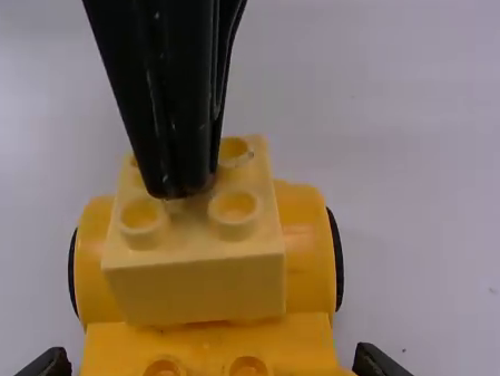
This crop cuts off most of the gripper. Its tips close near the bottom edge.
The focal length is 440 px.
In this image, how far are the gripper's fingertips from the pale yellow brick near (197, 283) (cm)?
Around 2.5 centimetres
